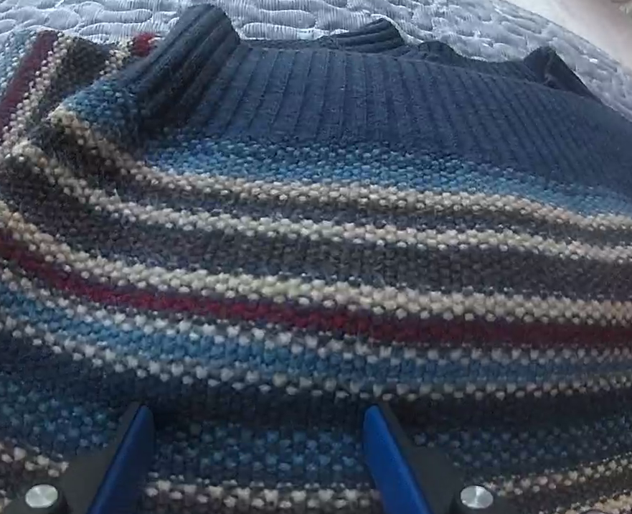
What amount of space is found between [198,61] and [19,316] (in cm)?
12.8

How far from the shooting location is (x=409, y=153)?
16.6 cm

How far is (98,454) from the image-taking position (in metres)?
0.08

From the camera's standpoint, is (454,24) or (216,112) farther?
(454,24)

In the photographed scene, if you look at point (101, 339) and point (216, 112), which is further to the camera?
point (216, 112)

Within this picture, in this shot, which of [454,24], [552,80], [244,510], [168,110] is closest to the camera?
[244,510]

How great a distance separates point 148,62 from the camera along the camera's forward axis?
0.16 metres

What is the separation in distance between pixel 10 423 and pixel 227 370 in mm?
64

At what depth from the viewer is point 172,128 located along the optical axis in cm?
16.3

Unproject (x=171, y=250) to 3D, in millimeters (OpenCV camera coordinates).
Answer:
(-46, -3, 136)

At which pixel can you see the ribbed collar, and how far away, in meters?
(291, 64), 0.199 meters

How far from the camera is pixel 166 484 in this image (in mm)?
101

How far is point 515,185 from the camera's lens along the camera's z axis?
16.2 cm

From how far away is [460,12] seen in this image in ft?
0.98

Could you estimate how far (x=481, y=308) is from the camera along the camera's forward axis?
0.13 meters

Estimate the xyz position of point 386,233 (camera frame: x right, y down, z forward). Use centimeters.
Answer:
(2.3, -0.8, 14.6)

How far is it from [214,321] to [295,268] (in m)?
0.03

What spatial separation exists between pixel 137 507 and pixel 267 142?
0.436 feet
